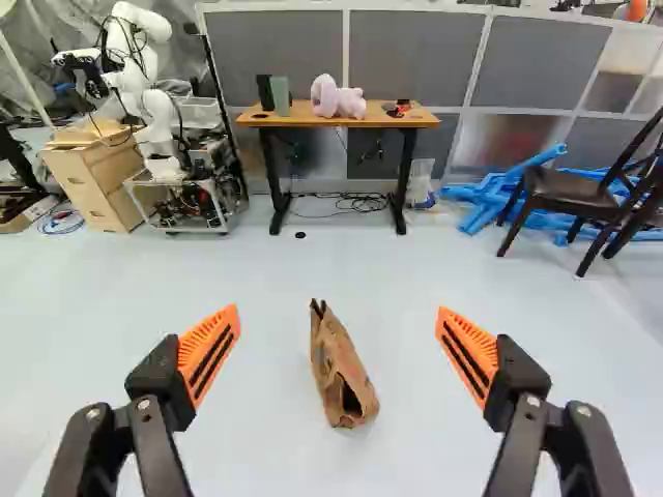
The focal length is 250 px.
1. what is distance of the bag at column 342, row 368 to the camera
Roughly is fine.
75cm
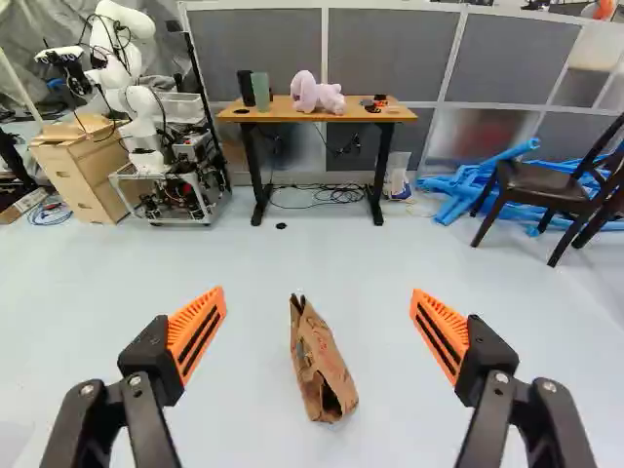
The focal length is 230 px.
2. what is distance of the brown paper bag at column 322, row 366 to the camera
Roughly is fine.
71cm
